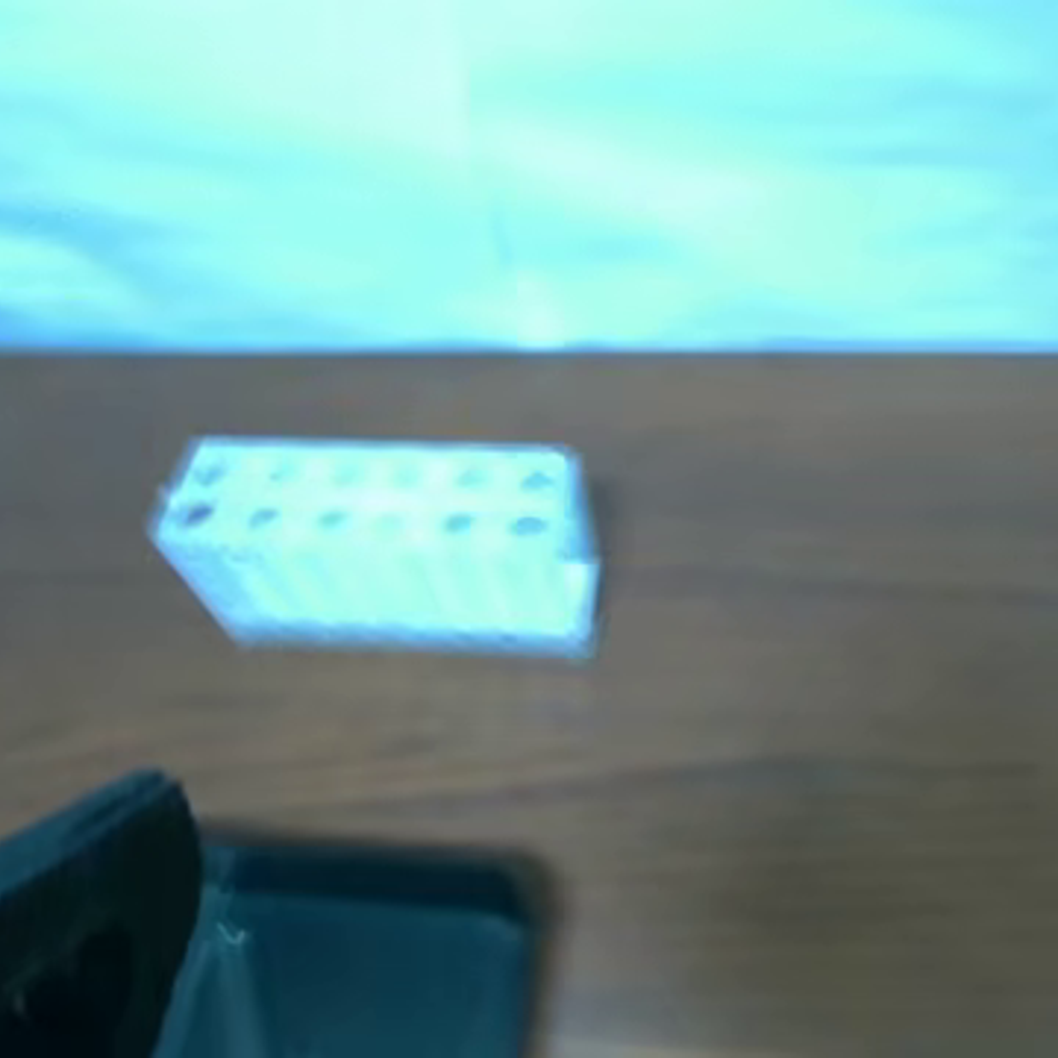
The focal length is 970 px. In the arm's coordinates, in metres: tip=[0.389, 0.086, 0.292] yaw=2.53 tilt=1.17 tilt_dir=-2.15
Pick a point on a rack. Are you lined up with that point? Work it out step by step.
Rack: at (392, 545)
Where the gripper would land if lowered vertically: below the picture
Error right in the picture ≈ -0.136 m
Error up in the picture ≈ 0.218 m
Picture right, in the arm's axes = (cos(yaw), sin(yaw)) = (cos(2.53), sin(2.53)) = (-0.819, 0.574)
Picture up, in the arm's axes = (-sin(yaw), cos(yaw)) = (-0.574, -0.819)
Move = error right × picture right + error up × picture up = -0.136 × (-0.819, 0.574) + 0.218 × (-0.574, -0.819) = (-0.014, -0.257) m
New position = tip + move = (0.389, 0.086) + (-0.014, -0.257) = (0.375, -0.171) m
Distance to move = √((-0.014)² + (-0.257)²) = 0.257 m
Lined up (within 0.02 m)? 0.257 ≥ 0.02, so no
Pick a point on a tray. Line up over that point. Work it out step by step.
Tray: at (354, 941)
Where the gripper would land if lowered vertically: below the picture
Error right in the picture ≈ -0.144 m
Error up in the picture ≈ 0.073 m
Picture right, in the arm's axes = (cos(yaw), sin(yaw)) = (cos(2.53), sin(2.53)) = (-0.819, 0.574)
Picture up, in the arm's axes = (-sin(yaw), cos(yaw)) = (-0.574, -0.819)
Move = error right × picture right + error up × picture up = -0.144 × (-0.819, 0.574) + 0.073 × (-0.574, -0.819) = (0.076, -0.142) m
New position = tip + move = (0.389, 0.086) + (0.076, -0.142) = (0.465, -0.056) m
Distance to move = √(0.076² + (-0.142)²) = 0.161 m
Lined up already (within 0.02 m)? 0.161 ≥ 0.02, so no
